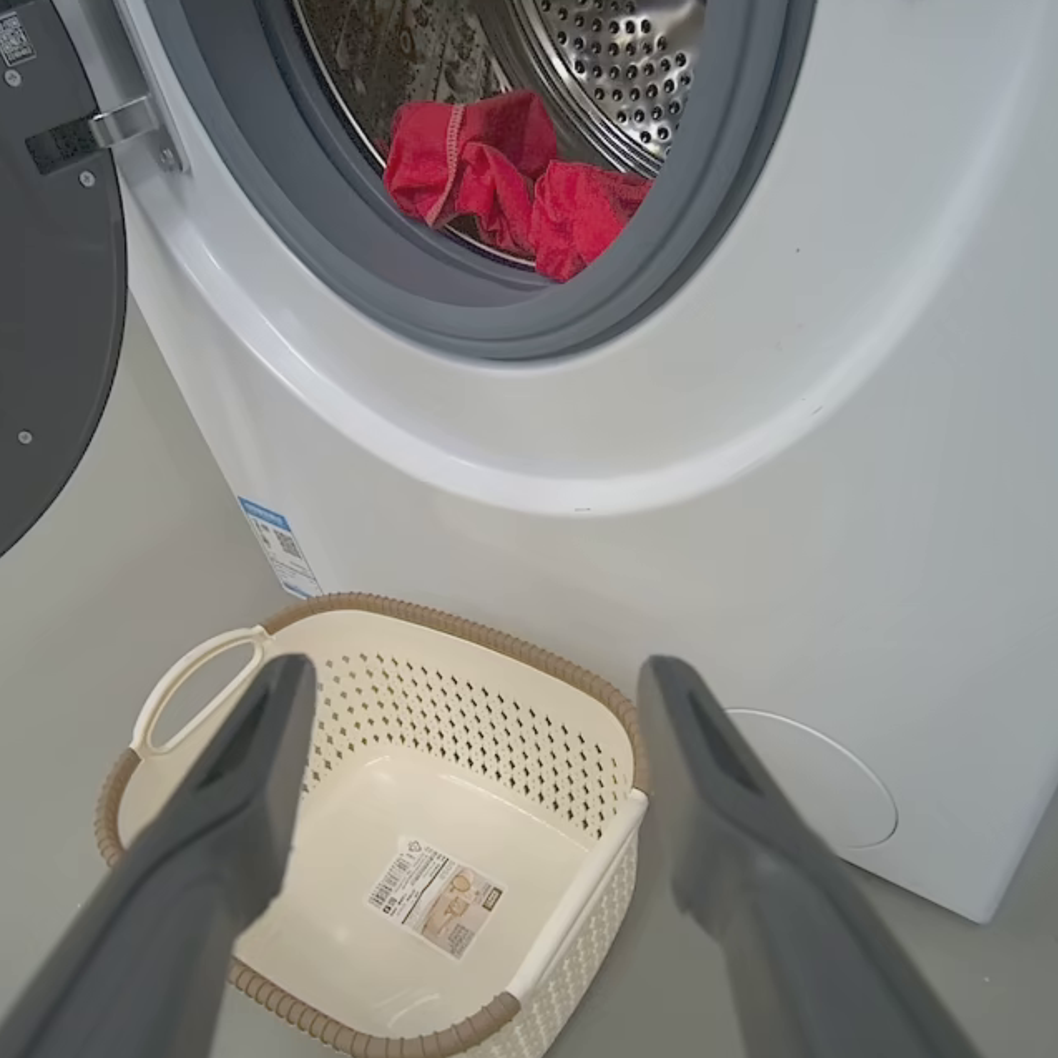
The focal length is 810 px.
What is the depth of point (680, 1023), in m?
0.415
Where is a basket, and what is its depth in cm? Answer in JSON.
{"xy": [424, 944], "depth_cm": 47.3}
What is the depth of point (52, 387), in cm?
46.2
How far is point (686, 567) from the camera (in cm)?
37.4
